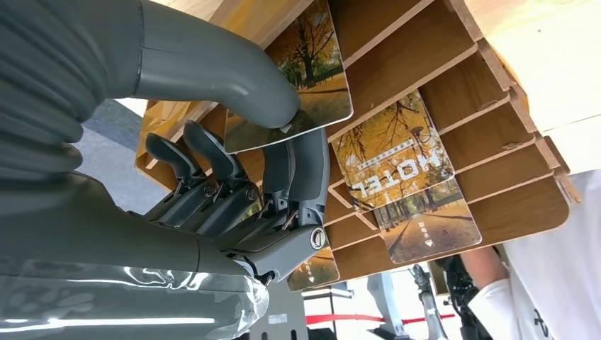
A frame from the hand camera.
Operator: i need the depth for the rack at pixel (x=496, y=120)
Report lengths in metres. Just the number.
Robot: 0.138
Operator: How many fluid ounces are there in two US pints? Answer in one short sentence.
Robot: Two US pints equal 32 US fluid ounces.
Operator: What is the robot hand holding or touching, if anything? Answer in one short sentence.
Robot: It is holding a card printed with an autumn tree scene.
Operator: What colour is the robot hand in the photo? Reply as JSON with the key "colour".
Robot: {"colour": "dark grey"}
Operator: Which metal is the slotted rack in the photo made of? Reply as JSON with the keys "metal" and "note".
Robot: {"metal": null, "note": "The slotted rack looks like wood, not metal."}
